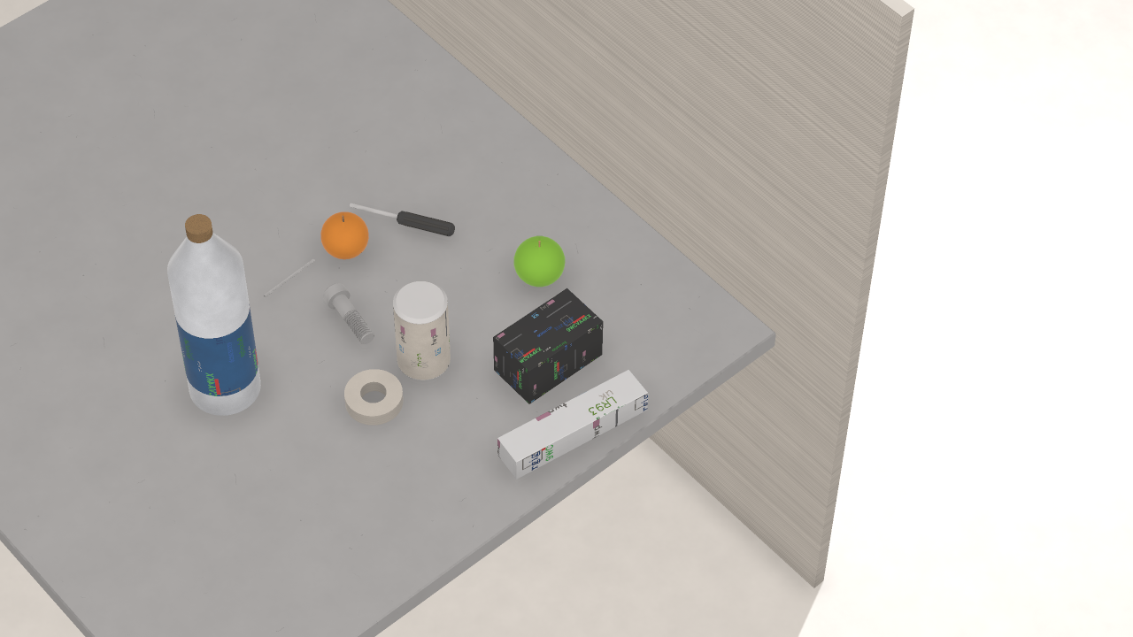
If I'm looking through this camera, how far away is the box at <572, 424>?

Around 10.2 feet.

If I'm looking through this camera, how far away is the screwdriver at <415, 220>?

Around 10.9 feet.

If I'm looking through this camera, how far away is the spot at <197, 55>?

Around 11.6 feet.

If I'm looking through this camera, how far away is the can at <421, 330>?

Around 10.2 feet.

